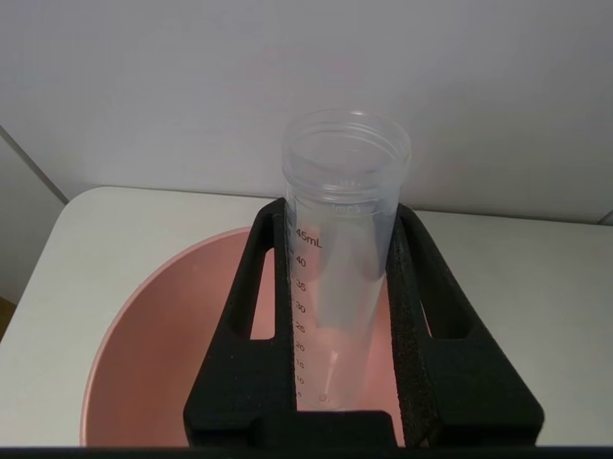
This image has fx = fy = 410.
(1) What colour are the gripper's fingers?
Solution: Black.
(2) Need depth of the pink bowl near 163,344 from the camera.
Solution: 8.0 inches
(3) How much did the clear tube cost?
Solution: The photo can't tell me that.
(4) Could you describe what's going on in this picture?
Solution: A black two-fingered gripper is holding a clear plastic tube with measurement markings down its side. Beneath it is a round pink object on a white surface, with a plain pale wall or panel behind.
